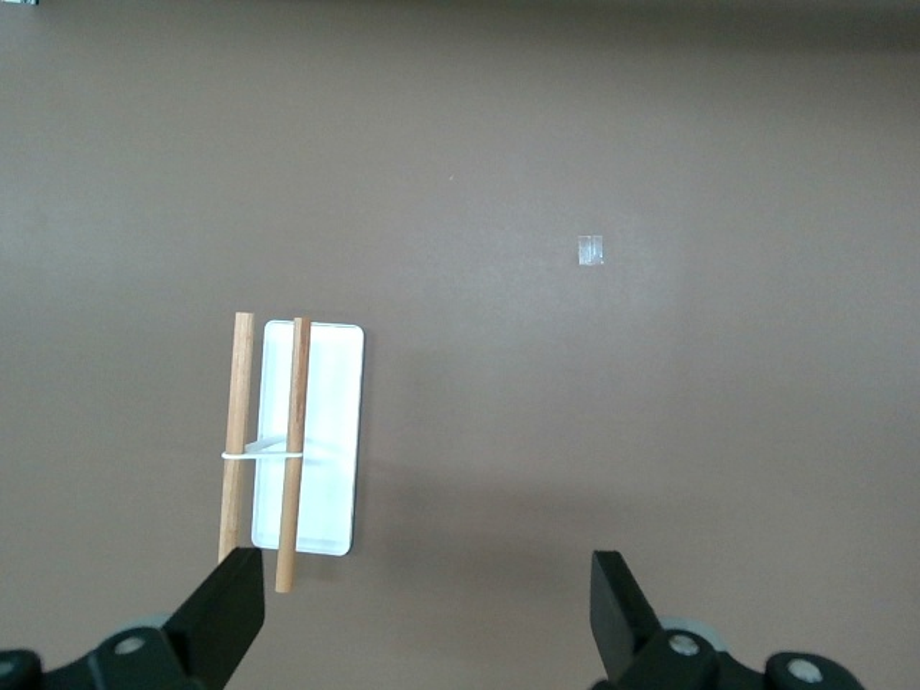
What lateral correction lines the TCP up with the small white tray at (337,344)? -> 0.122 metres left.
Before grasping, in my camera's picture, do I need to go up or down to point straight at the small white tray at (337,344)? -> Up.
The small white tray at (337,344): still ahead of the fingertips after they advance 0.33 metres in the direction they face? -> Yes.
